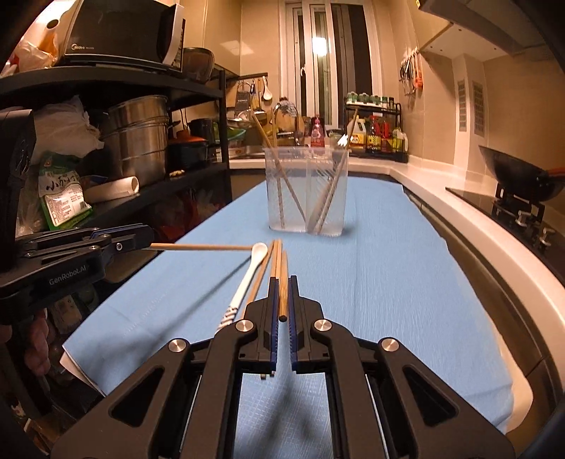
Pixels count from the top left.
Depth of point (290, 394) from the viewer? A rough figure will do.
Answer: 5 inches
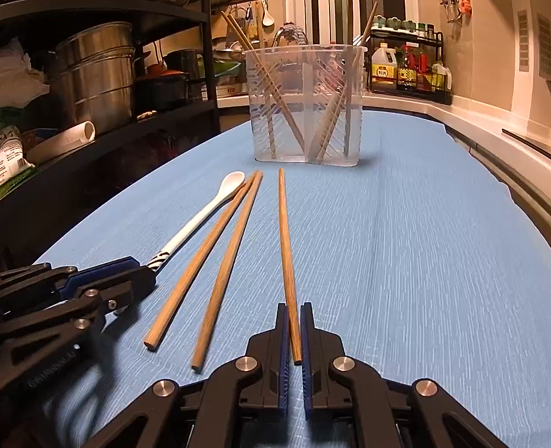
Depth of point (219, 403) from the viewer? A rough figure will do.
Answer: 2 inches
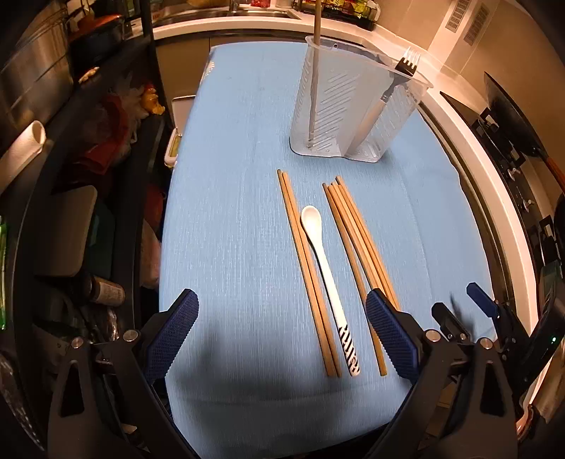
Depth of point (306, 64) from the viewer? A rough figure will do.
Answer: 7 inches
